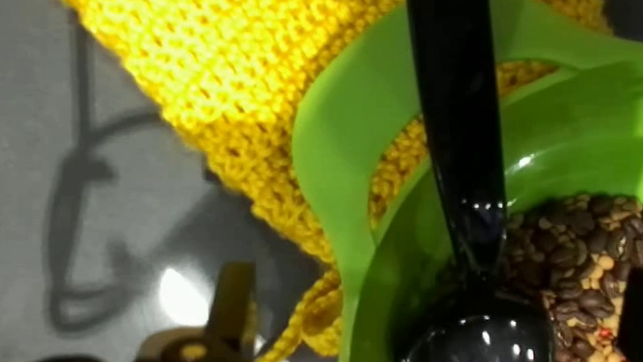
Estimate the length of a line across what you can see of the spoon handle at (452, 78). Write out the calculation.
Real size ≈ 2.0 cm
Opposite edges: (417, 82), (495, 75)
Size in the image = √((495 − 417)² + (82 − 75)²) = 78 px
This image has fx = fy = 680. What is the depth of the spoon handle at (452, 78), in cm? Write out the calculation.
Depth = focal length × real size ÷ size in the image = 680 × 2.0 ÷ 78 = 17.4 cm
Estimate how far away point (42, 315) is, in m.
0.30
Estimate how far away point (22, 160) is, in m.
0.29
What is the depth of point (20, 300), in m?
0.30
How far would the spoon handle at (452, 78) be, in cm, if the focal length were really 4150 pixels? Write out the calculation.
Depth = focal length × real size ÷ size in the image = 4150 × 2.0 ÷ 78 = 106.4 cm
